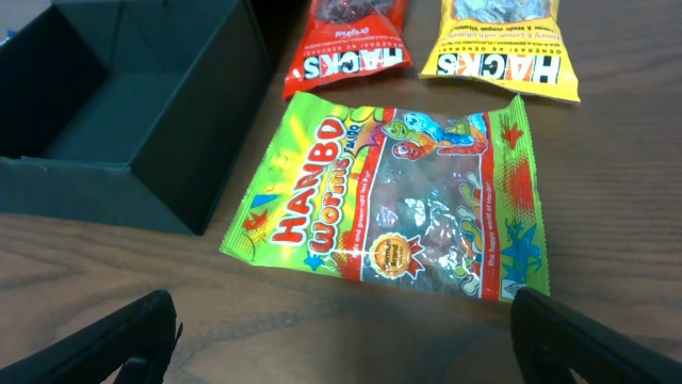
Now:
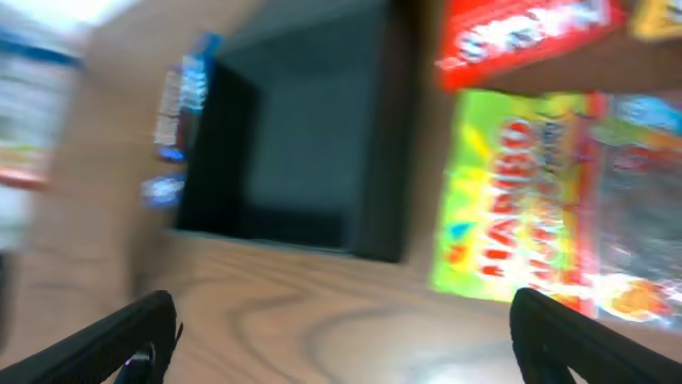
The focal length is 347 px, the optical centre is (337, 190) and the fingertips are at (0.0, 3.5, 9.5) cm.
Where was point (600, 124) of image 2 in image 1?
[387, 125]
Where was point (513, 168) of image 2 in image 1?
[321, 152]
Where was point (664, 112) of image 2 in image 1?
[428, 122]
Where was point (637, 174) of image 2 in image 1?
[407, 160]
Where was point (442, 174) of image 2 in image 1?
[265, 151]
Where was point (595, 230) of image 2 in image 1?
[370, 195]
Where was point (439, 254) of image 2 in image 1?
[239, 218]
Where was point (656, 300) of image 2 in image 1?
[409, 256]
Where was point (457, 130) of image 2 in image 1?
[284, 119]
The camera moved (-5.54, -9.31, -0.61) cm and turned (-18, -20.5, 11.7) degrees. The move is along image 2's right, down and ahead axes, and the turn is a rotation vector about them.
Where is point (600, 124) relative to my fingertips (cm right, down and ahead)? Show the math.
Match in image 1: (387, 125)
Lens distortion: small
Without the rotation = (387, 125) rotated by (18, 20.5, -11.7) degrees = (512, -44)
Parallax in y = -44 − 124 = -168 px
Pixels from centre = -44 − 190 = -234 px
Depth = (focal length × move down − pixels from centre × move ahead) / parallax = (347 × (-9.31) − (-234) × (-0.61)) / (-168) = (-3230.57 − 142.74) / (-168) = -3373.31 / (-168) = 20.1 cm
Right of the camera ≈ 15.4 cm
Down from the camera ≈ -3.9 cm
Offset = (right, down, depth) − fingertips = (15.4, -3.9, 20.1) − (0.0, 3.5, 9.5) = (15.4, -7.4, 10.6) cm
Would closing now pinch that exact spot? no
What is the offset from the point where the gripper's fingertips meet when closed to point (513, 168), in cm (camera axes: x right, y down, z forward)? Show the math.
Match in image 1: (321, 152)
Lens distortion: small
Without the rotation = (321, 152) rotated by (18, 20.5, -11.7) degrees = (432, 19)
Parallax in y = 19 − 168 = -149 px
Pixels from centre = 19 − 190 = -171 px
Depth = (focal length × move down − pixels from centre × move ahead) / parallax = (347 × (-9.31) − (-171) × (-0.61)) / (-149) = (-3230.57 − 104.31) / (-149) = -3334.88 / (-149) = 22.4 cm
Right of the camera = (x − centre x) × depth / focal length = (513 − 337) × 22.4 / 347 = 11.4 cm
Down from the camera = (y − centre y) × depth / focal length = (168 − 190) × 22.4 / 347 = -1.4 cm
Offset = (right, down, depth) − fingertips = (11.4, -1.4, 22.4) − (0.0, 3.5, 9.5) = (11.4, -4.9, 12.9) cm
Would closing now pinch that exact spot? no
